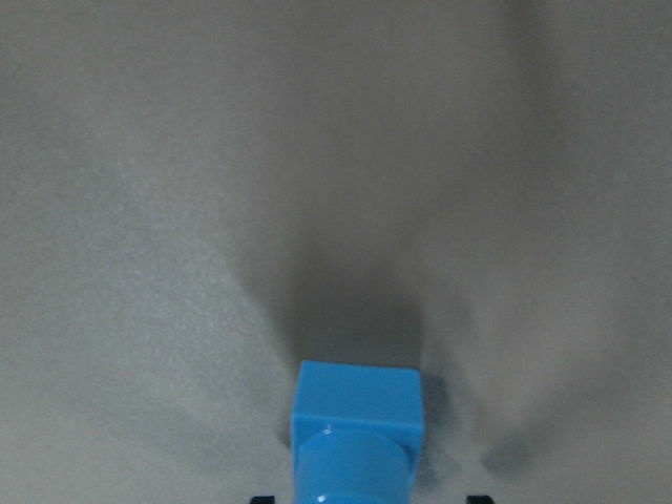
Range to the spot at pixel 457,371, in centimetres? 14.2 centimetres.
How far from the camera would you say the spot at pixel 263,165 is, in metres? 0.110 metres.
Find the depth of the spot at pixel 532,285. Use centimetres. 12.4 centimetres.
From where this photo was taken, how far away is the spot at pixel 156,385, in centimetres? 15.5 centimetres.
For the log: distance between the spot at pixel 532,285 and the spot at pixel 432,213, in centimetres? 3.4 centimetres.
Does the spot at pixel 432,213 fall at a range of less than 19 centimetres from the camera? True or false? True.
